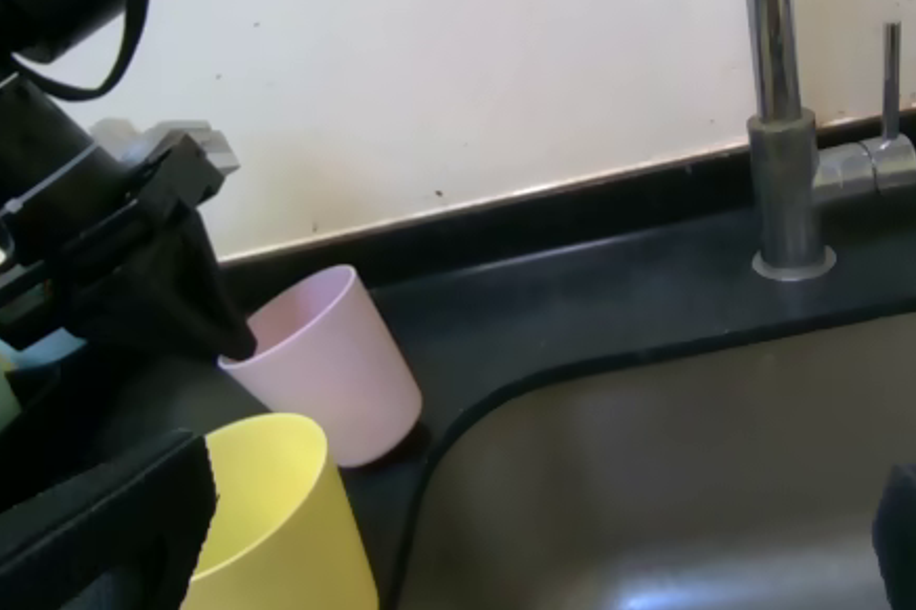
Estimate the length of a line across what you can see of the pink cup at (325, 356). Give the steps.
True size ≈ 10.0 cm
Edges: (271, 302), (405, 435)
Size in pixels = sqrt((405 - 271)^2 + (435 - 302)^2) = 189 px
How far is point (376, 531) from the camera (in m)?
0.321
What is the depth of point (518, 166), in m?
0.514
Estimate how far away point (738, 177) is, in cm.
50.1
